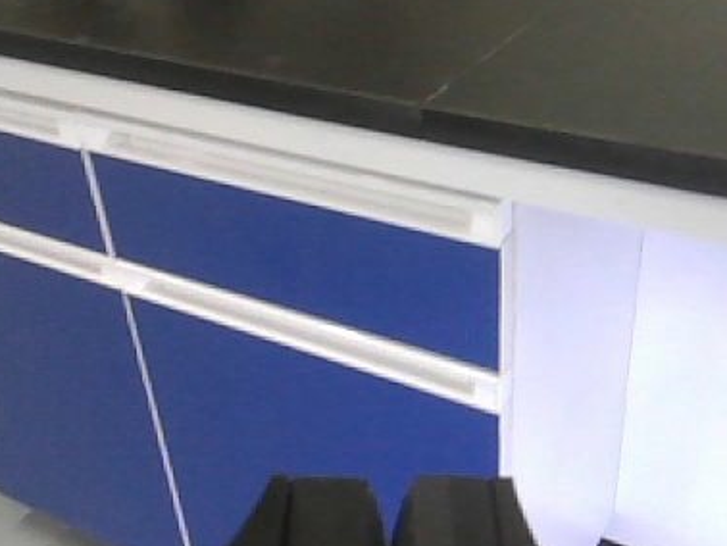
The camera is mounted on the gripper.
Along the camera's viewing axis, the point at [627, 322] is 109.8 centimetres out.
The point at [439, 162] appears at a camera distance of 61.9 centimetres.
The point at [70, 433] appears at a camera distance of 109.7 centimetres.
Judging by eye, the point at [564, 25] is 69.7 centimetres from the camera.
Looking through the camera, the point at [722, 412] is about 115.2 centimetres away.
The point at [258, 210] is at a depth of 75.6 centimetres.
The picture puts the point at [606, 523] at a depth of 121.8 centimetres.
